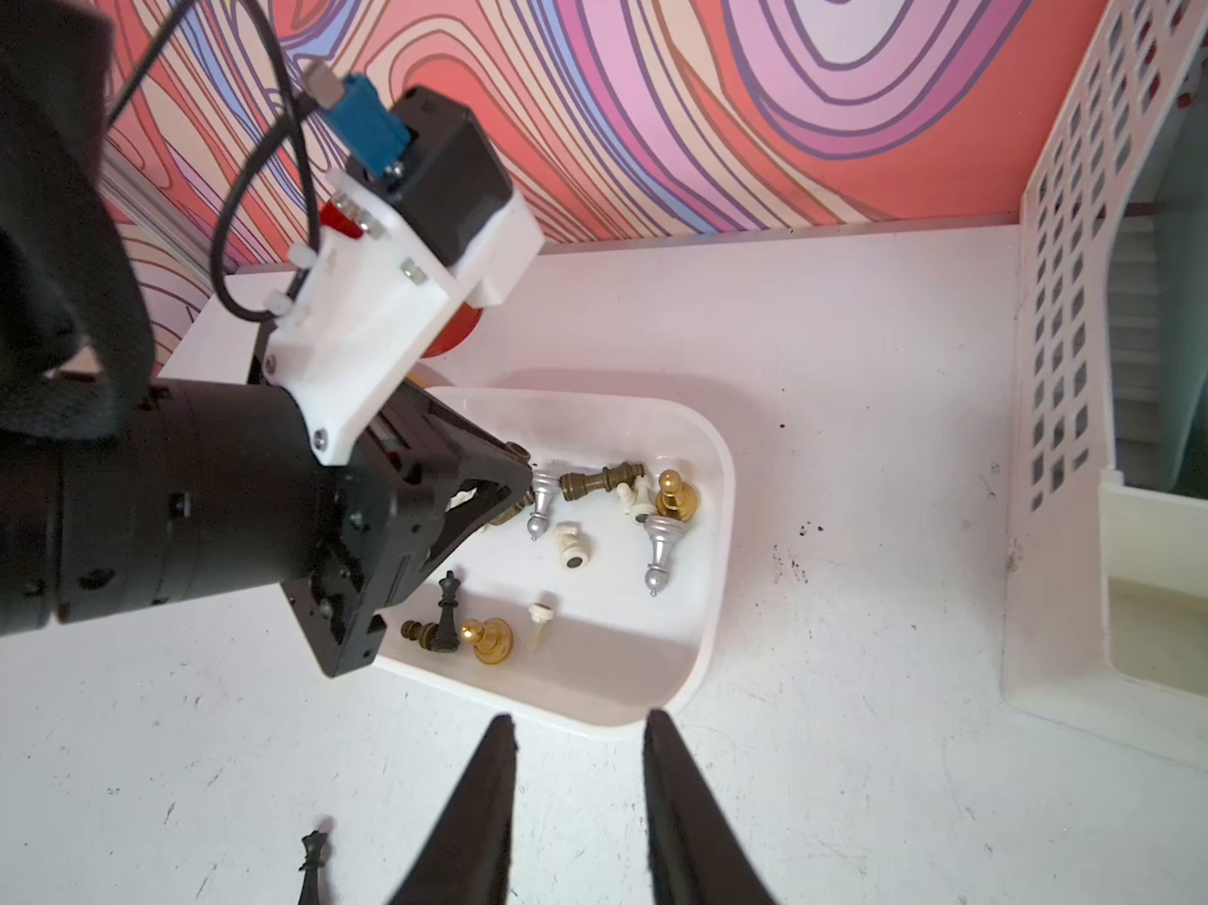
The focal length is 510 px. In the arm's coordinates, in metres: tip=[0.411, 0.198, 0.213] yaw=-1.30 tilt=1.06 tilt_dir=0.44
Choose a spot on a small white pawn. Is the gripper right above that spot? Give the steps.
Small white pawn: pixel (569, 534)
Where the gripper would land: (697, 778)
Error right in the image ≈ -0.069 m
Error up in the image ≈ 0.129 m
Image right, in the arm's axes = (cos(yaw), sin(yaw)) = (cos(-1.30), sin(-1.30)) = (0.267, -0.964)
Image up, in the arm's axes = (-sin(yaw), cos(yaw)) = (0.964, 0.267)
Move = error right · image right + error up · image up = -0.069 · (0.267, -0.964) + 0.129 · (0.964, 0.267) = (0.106, 0.101) m
New position = tip + move = (0.411, 0.198) + (0.106, 0.101) = (0.517, 0.299) m
Distance to move = √(0.106² + 0.101²) = 0.146 m
Lined up (within 0.02 m)? 0.146 ≥ 0.02, so no
